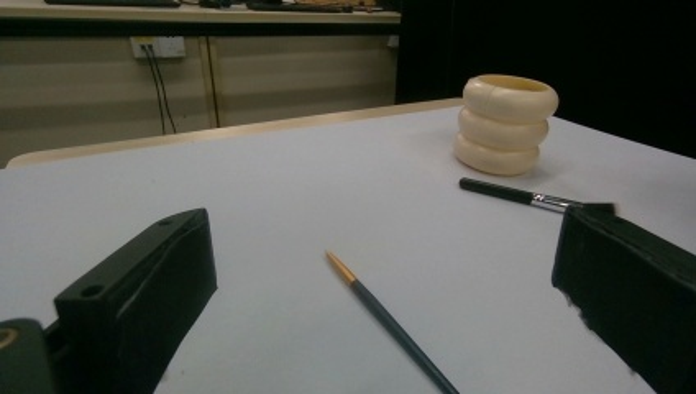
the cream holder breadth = 3.9 inches
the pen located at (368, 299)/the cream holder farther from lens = the cream holder
